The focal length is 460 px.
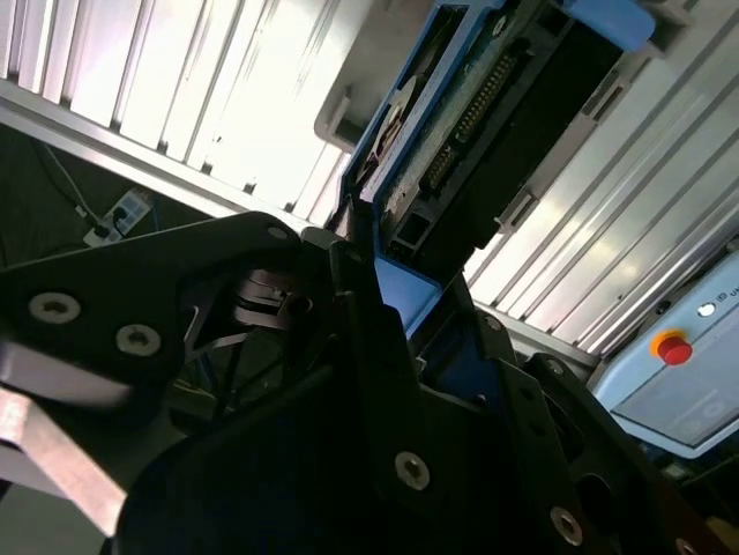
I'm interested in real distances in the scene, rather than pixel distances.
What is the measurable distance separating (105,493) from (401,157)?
0.123 m

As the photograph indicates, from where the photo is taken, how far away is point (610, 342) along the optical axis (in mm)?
524

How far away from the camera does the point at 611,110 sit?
0.358 metres

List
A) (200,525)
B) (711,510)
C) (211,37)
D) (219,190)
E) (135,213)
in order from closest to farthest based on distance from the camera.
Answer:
(200,525) < (211,37) < (219,190) < (135,213) < (711,510)

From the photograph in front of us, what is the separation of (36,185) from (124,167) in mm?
1108

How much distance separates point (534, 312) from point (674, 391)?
0.196 meters

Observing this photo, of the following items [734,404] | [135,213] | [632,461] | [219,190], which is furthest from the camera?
[135,213]

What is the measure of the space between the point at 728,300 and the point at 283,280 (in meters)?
0.508

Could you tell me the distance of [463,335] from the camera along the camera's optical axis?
12.6 cm

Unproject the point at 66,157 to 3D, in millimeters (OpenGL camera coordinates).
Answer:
(-802, 309, -1204)

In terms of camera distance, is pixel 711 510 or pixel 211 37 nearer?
pixel 211 37

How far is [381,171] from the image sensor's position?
168mm

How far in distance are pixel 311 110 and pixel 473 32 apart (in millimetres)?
267

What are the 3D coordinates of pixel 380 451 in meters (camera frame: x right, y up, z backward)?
(0.002, -0.026, -0.067)

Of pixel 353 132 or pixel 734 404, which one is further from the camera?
pixel 734 404

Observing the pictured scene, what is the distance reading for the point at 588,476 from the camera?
9.6 cm

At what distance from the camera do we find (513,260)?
46.5 centimetres

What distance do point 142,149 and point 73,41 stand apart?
0.090m

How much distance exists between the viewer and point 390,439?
7.0 centimetres

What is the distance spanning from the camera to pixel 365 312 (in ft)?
0.316

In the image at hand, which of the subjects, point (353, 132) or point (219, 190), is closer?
point (353, 132)

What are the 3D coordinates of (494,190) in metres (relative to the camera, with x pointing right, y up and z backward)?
(0.034, 0.022, -0.121)

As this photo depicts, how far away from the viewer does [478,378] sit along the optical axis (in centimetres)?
10.9
